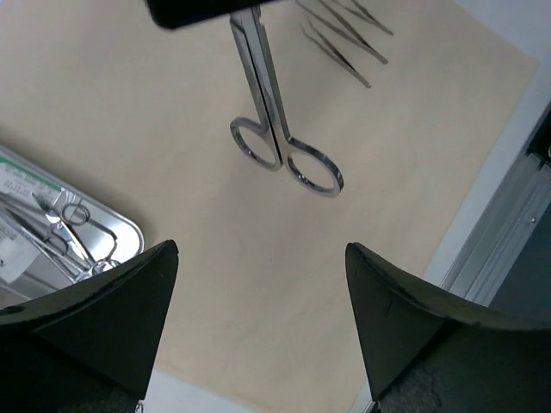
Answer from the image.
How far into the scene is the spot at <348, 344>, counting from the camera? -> about 46.2 centimeters
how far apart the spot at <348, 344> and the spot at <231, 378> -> about 16.3 centimeters
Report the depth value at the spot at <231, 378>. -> about 43.9 centimeters
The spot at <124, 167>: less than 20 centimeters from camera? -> no
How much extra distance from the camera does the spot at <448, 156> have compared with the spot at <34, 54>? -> about 9.2 centimeters
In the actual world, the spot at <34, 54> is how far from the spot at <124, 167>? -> about 15.4 centimeters
